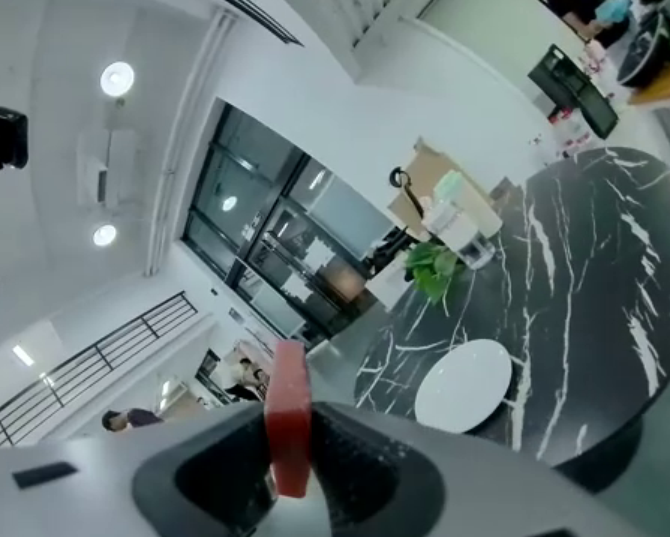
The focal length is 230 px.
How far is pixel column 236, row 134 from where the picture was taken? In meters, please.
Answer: 3.82 metres
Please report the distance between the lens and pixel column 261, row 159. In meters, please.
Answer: 3.86 metres
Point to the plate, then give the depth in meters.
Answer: column 462, row 386, 0.29 metres
